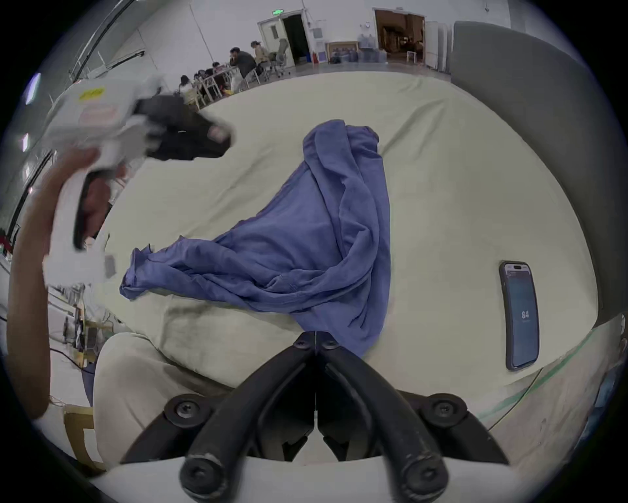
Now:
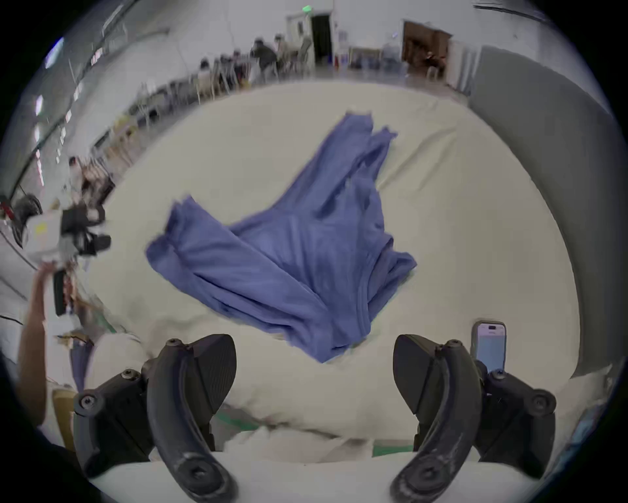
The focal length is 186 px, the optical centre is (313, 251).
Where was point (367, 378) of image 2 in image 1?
[404, 336]
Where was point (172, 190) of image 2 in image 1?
[171, 191]
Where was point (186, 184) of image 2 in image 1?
[185, 183]
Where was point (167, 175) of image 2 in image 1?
[165, 180]
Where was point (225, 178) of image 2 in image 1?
[225, 170]
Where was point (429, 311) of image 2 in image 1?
[451, 260]
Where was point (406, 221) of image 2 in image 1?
[411, 181]
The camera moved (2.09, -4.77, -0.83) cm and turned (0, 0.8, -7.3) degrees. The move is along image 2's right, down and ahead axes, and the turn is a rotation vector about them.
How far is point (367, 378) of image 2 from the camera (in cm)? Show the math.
Same point in image 1: (404, 336)
Lens distortion: too large to triangulate
Depth by eye ≈ 18.9 cm
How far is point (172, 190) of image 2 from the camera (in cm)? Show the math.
Same point in image 1: (171, 191)
Lens distortion: too large to triangulate
Depth by eye ≈ 43.2 cm
